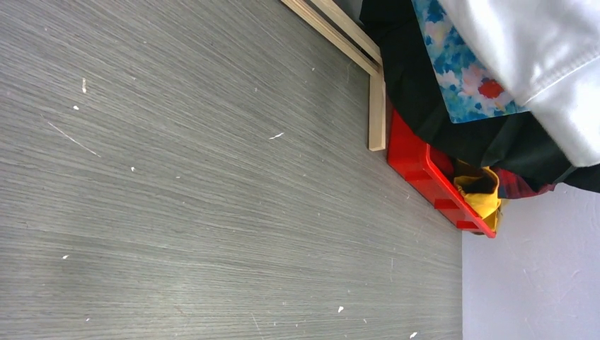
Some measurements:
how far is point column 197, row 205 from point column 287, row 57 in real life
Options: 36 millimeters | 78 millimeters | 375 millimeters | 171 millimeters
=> 171 millimeters
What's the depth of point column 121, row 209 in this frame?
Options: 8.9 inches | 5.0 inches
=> 8.9 inches
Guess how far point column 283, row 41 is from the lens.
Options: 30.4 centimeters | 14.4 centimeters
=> 30.4 centimeters
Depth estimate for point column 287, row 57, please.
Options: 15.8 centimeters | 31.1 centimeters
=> 31.1 centimeters
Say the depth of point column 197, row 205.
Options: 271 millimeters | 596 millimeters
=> 271 millimeters
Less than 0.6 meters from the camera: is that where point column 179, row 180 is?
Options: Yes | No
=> Yes
